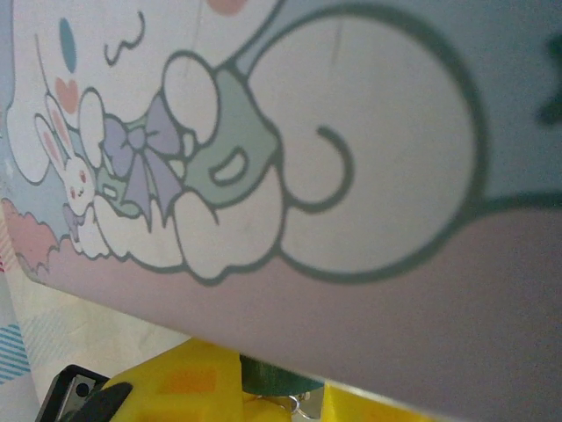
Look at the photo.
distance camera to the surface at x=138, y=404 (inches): 2.2
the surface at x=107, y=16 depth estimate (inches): 2.4
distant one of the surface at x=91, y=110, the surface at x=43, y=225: surface at x=43, y=225
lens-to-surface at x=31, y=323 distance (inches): 18.6
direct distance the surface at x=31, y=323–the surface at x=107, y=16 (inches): 21.6
